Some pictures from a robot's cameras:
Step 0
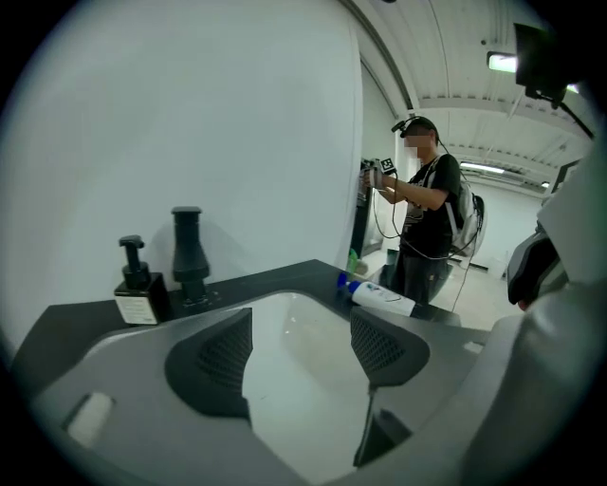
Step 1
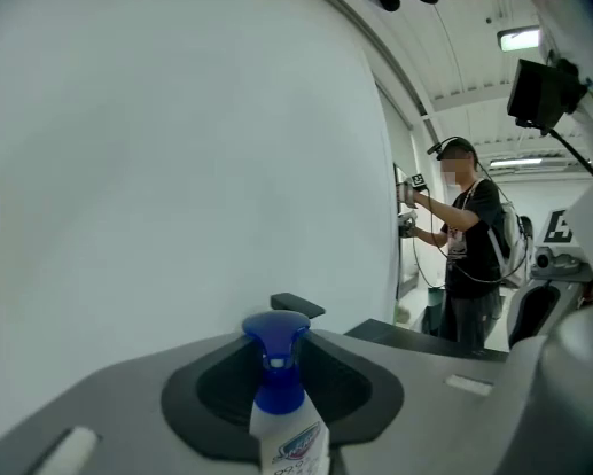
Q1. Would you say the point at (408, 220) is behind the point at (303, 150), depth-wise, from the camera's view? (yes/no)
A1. yes

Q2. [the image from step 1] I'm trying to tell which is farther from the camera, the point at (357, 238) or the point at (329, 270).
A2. point at (357, 238)

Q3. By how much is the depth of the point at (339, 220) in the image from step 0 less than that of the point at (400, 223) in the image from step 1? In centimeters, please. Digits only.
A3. 14.1

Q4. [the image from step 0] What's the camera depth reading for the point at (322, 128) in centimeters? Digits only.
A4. 43.5

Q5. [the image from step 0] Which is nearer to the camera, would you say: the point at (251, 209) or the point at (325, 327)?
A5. point at (325, 327)

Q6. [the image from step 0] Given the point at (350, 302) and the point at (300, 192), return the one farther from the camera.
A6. point at (300, 192)

